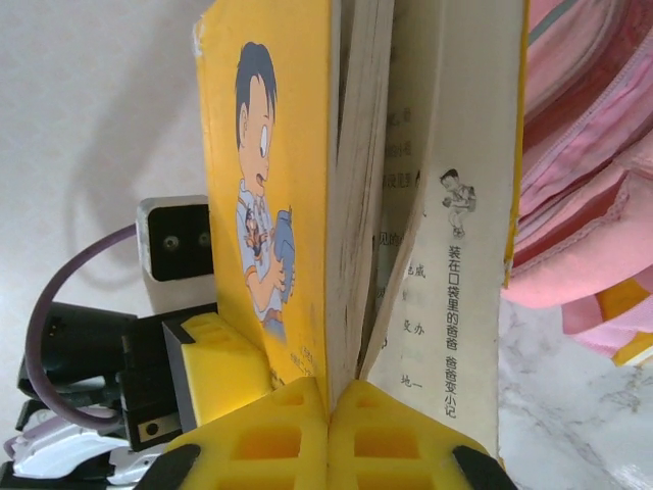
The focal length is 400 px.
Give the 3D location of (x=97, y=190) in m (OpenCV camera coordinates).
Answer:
(-0.406, -0.103, 0.708)

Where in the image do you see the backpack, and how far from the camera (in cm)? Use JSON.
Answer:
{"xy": [586, 154], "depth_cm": 21.7}

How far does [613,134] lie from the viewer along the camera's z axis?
0.206m

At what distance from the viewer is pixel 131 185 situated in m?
0.726

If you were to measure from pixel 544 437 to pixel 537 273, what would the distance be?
156 mm

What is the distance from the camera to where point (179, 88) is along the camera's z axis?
0.735 meters

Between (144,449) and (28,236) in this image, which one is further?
(28,236)

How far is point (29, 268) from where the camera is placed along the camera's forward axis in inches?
26.94

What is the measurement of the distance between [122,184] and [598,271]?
28.80 inches

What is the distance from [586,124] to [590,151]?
17 millimetres

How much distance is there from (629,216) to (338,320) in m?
0.190

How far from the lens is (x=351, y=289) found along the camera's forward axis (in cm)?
8.6

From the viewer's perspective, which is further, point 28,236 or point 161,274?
point 28,236

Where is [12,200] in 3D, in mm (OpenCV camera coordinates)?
(-525, -80, 665)

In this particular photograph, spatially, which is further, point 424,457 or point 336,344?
point 336,344

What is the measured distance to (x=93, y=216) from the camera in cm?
71.0

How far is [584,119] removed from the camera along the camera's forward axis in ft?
0.674

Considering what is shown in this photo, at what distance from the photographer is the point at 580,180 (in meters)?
0.224
